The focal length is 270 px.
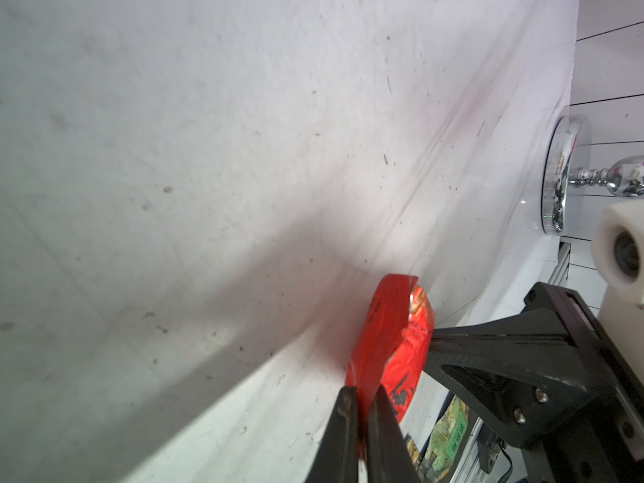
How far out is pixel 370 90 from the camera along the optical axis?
0.368 feet

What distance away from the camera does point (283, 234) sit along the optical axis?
0.099 meters

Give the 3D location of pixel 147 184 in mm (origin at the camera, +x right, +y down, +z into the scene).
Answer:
(-43, -13, 74)

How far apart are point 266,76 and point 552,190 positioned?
0.371m

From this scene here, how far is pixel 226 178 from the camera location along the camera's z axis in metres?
0.085

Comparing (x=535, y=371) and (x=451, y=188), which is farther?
(x=451, y=188)

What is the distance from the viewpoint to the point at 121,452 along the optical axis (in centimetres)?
8.2

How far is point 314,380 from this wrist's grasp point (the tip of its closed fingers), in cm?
3.2

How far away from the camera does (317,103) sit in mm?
98

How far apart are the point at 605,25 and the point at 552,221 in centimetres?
25.8

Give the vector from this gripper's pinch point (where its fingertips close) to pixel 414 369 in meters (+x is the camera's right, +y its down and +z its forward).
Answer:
(0.023, -0.005, 0.005)

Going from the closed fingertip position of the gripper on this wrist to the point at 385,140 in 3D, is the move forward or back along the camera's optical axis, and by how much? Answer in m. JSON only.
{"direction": "forward", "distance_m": 0.028}

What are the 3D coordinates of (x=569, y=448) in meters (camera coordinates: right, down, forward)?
(0.119, 0.094, 0.116)

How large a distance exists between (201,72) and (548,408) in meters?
0.189

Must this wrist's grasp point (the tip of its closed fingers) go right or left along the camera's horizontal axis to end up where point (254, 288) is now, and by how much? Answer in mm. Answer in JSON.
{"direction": "left", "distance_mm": 34}

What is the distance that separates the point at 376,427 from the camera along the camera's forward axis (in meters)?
0.071

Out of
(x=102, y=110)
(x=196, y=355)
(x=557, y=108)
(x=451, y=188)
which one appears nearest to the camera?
(x=102, y=110)

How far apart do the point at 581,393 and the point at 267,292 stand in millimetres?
143

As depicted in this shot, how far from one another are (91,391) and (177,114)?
6.9 cm

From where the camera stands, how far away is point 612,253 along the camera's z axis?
94 millimetres

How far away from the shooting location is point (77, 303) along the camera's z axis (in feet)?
0.232

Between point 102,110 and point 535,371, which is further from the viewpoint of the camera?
point 535,371

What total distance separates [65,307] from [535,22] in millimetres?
342

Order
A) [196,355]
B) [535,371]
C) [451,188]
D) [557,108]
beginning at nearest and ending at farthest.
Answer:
[196,355] → [535,371] → [451,188] → [557,108]

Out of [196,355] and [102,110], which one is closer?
[102,110]

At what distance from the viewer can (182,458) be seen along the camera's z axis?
92 mm

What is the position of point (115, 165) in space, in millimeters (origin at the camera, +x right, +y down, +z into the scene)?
(-48, -17, 70)
